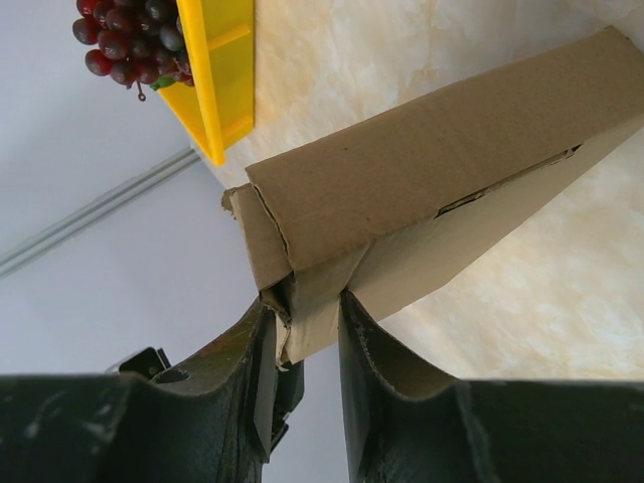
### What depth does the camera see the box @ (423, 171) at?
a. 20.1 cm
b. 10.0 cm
b

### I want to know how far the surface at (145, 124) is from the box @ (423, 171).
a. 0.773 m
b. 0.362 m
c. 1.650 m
a

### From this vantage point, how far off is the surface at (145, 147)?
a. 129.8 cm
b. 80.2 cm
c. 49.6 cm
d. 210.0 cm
b

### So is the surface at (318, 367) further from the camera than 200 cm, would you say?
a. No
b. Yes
a

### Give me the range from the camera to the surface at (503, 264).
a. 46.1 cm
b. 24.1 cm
b

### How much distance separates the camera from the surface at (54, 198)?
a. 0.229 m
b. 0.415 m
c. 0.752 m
c

